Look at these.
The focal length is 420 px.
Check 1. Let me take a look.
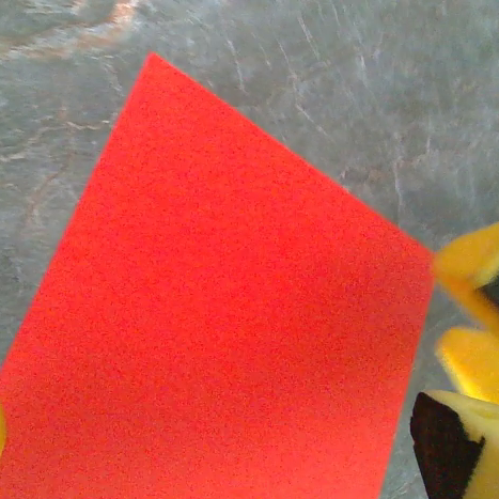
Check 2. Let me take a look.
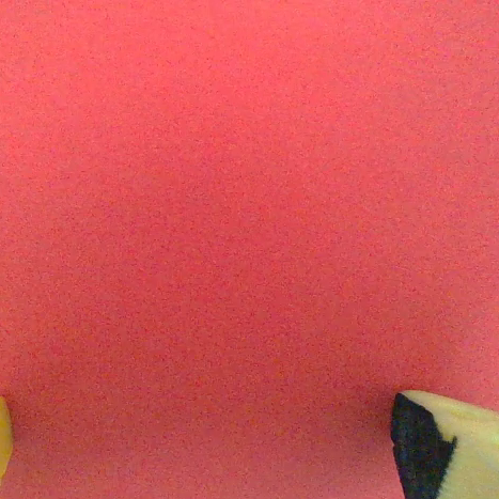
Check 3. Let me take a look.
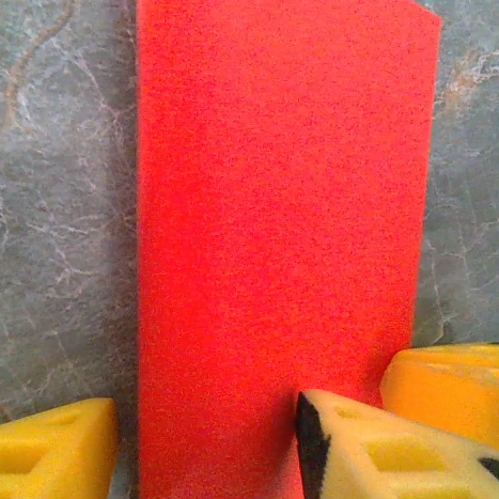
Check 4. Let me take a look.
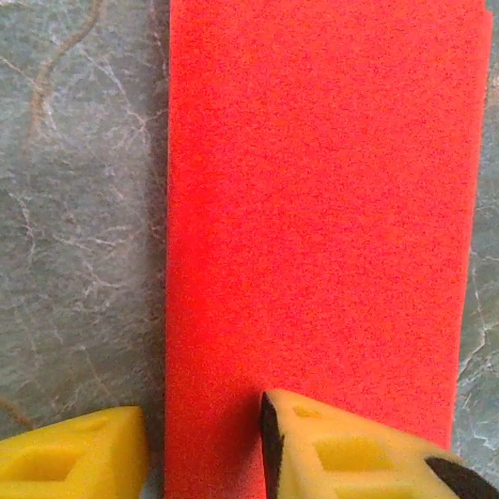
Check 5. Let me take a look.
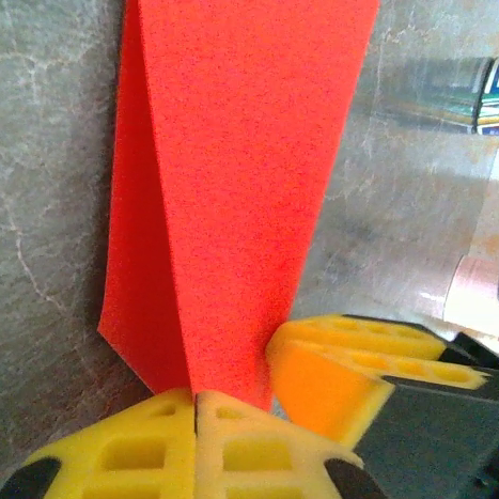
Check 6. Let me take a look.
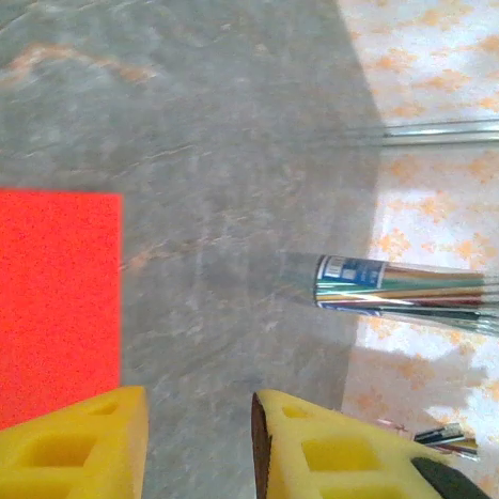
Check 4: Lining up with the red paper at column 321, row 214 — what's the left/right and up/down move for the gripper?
Right: 0.028 m, up: 0.038 m

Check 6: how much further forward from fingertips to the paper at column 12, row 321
About 0.070 m

